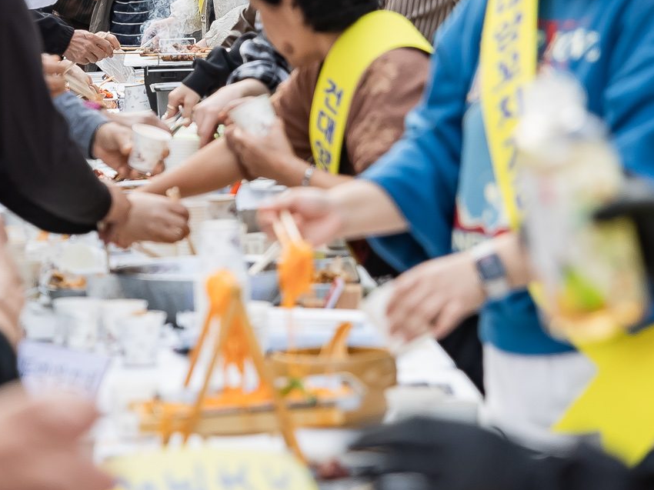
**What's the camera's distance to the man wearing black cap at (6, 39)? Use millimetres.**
4358 millimetres

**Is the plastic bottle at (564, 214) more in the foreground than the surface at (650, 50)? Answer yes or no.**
yes

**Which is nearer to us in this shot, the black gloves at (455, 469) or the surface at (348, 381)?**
the black gloves at (455, 469)

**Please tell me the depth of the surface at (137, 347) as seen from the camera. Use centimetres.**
414.2 centimetres

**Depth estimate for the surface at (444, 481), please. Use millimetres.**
2337 millimetres

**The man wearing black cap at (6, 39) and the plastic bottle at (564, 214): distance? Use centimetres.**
180.9 centimetres

